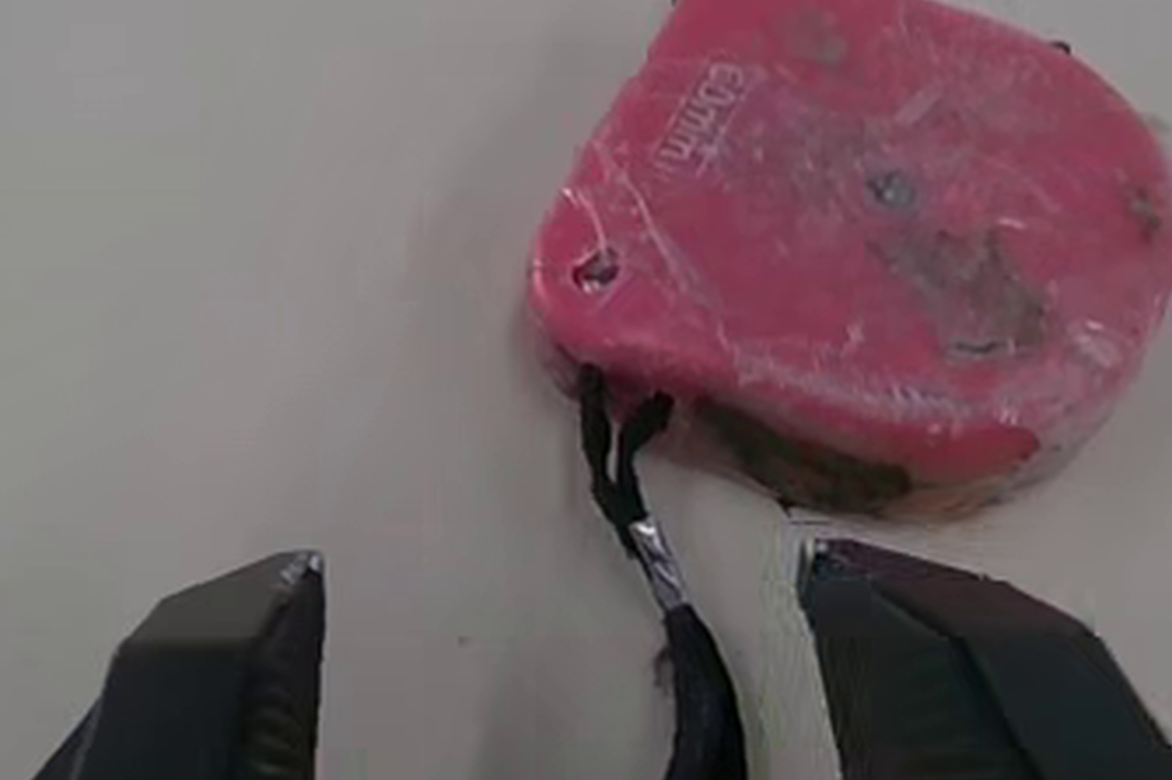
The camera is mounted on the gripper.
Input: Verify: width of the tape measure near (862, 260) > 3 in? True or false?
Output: false
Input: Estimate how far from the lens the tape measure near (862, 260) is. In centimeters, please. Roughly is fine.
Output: 13 cm
